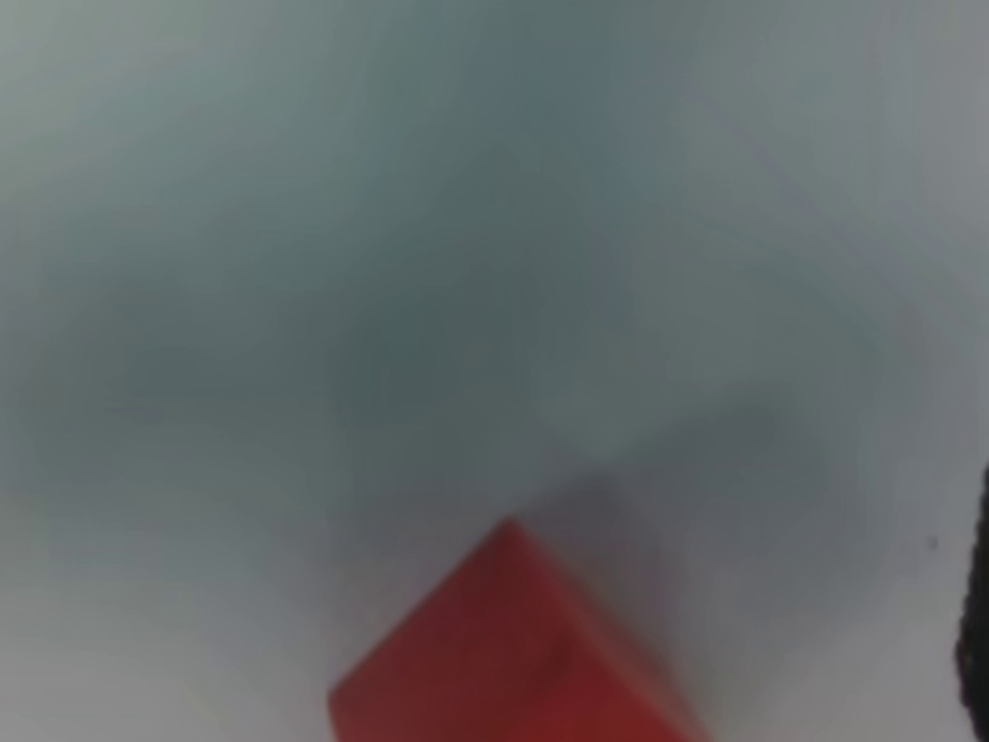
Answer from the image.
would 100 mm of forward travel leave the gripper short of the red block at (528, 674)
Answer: no
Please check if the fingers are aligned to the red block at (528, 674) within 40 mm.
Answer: no
